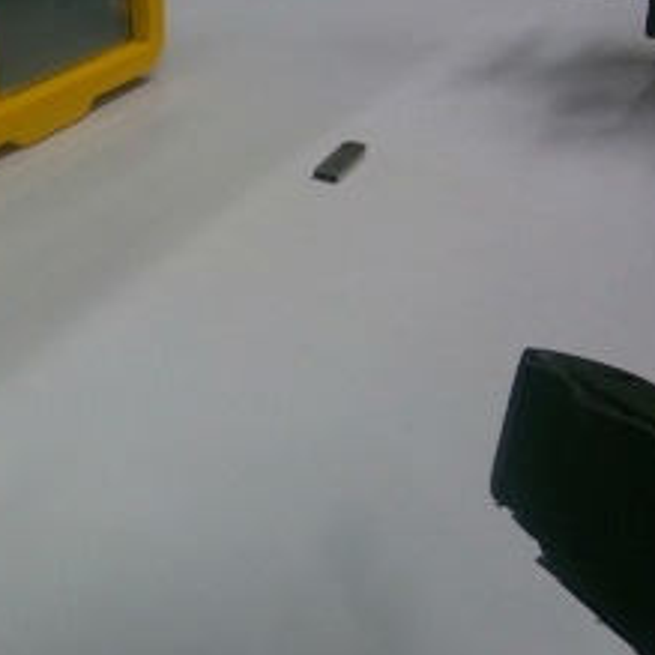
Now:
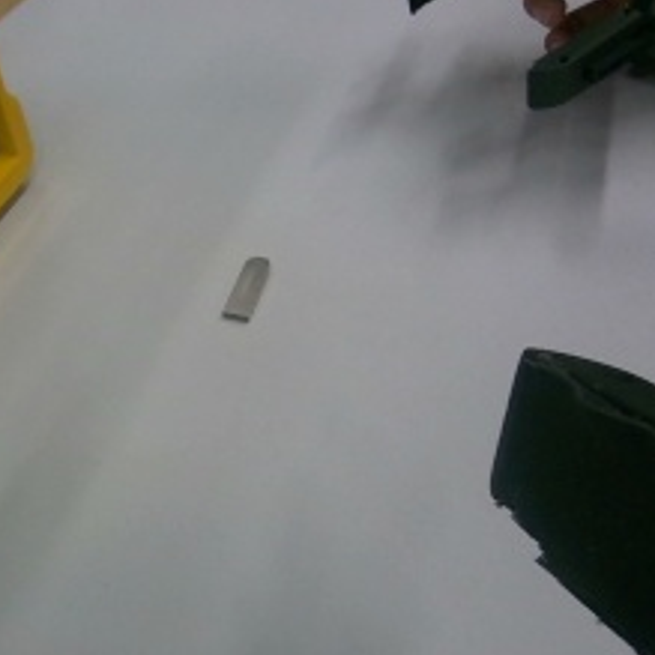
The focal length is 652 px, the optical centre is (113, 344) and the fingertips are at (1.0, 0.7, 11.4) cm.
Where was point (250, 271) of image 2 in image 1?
[346, 149]
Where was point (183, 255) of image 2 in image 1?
[285, 135]
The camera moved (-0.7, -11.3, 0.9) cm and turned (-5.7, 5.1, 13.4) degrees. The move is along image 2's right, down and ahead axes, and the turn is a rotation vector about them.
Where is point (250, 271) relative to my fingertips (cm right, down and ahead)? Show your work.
Same point in image 1: (346, 149)
Lens distortion: small
Without the rotation = (346, 149) rotated by (5.7, -5.1, -13.4) degrees = (231, 39)
Parallax in y = 39 − 271 = -232 px
Pixels from centre = 39 − 344 = -305 px
Depth = (focal length × move down − pixels from centre × move ahead) / parallax = (652 × (-11.3) − (-305) × 0.9) / (-232) = (-7367.6 − (-274.5)) / (-232) = -7093.1 / (-232) = 30.6 cm
Right of the camera = (x − centre x) × depth / focal length = (250 − 113) × 30.6 / 652 = 6.4 cm
Down from the camera = (y − centre y) × depth / focal length = (271 − 344) × 30.6 / 652 = -3.4 cm
Offset = (right, down, depth) − fingertips = (6.4, -3.4, 30.6) − (1.0, 0.7, 11.4) = (5.4, -4.1, 19.2) cm
Is that point where the fingertips would close? no
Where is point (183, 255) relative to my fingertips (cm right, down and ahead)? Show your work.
Same point in image 1: (285, 135)
Lens distortion: small
Without the rotation = (285, 135) rotated by (5.7, -5.1, -13.4) degrees = (169, 37)
Parallax in y = 37 − 255 = -218 px
Pixels from centre = 37 − 344 = -307 px
Depth = (focal length × move down − pixels from centre × move ahead) / parallax = (652 × (-11.3) − (-307) × 0.9) / (-218) = (-7367.6 − (-276.3)) / (-218) = -7091.3 / (-218) = 32.5 cm
Right of the camera = (x − centre x) × depth / focal length = (183 − 113) × 32.5 / 652 = 3.5 cm
Down from the camera = (y − centre y) × depth / focal length = (255 − 344) × 32.5 / 652 = -4.4 cm
Offset = (right, down, depth) − fingertips = (3.5, -4.4, 32.5) − (1.0, 0.7, 11.4) = (2.5, -5.1, 21.1) cm
Is that point where the fingertips would close? no
